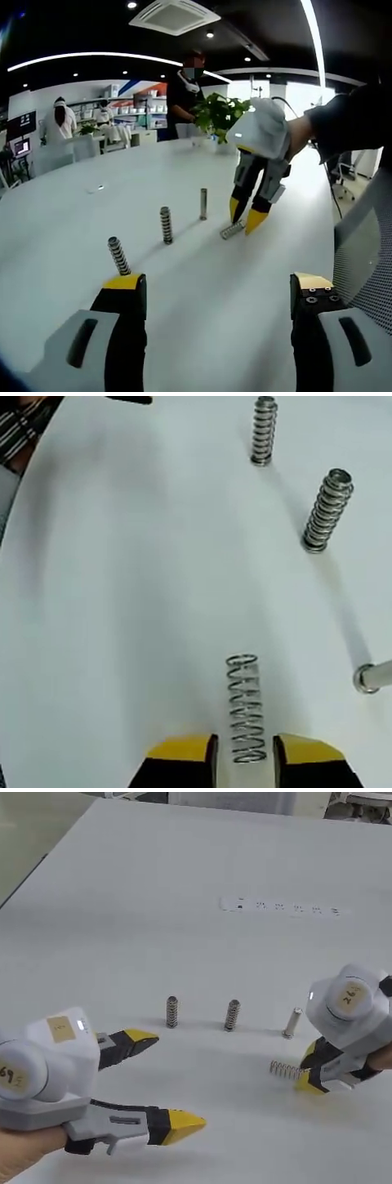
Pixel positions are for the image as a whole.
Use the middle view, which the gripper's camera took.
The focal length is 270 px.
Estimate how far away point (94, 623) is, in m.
0.140
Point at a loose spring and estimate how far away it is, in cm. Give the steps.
Pixel: (247, 703)
Endpoints: (228, 710), (263, 707)
Size in pixels = sqrt((263 - 228)^2 + (710 - 707)^2) = 35 px
Physical size: about 1.6 cm
Depth = focal length * physical size / size in pixels = 270 * 1.6 / 35 = 12.3 cm
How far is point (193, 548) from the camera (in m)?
0.158
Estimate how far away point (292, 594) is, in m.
0.147
